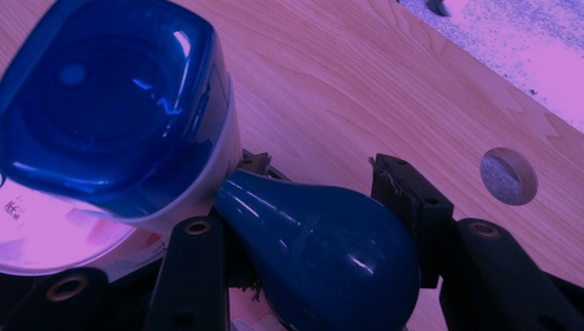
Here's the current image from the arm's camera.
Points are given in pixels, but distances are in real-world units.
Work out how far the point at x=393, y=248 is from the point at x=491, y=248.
2.1 centimeters.
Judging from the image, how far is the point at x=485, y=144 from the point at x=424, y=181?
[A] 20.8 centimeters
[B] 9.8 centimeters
A
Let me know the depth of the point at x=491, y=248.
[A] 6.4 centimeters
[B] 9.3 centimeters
A
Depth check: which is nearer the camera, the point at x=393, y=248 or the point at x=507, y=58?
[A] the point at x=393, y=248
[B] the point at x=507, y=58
A
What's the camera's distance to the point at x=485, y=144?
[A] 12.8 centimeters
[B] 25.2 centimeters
B
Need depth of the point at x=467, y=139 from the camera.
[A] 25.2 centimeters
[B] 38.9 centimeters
A
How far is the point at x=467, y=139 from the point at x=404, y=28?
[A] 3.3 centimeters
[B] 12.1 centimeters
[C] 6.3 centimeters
B
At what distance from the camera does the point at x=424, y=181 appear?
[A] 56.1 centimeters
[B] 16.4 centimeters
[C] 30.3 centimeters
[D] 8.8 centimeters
D
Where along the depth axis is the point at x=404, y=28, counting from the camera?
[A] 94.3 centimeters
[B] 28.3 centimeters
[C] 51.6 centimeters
B
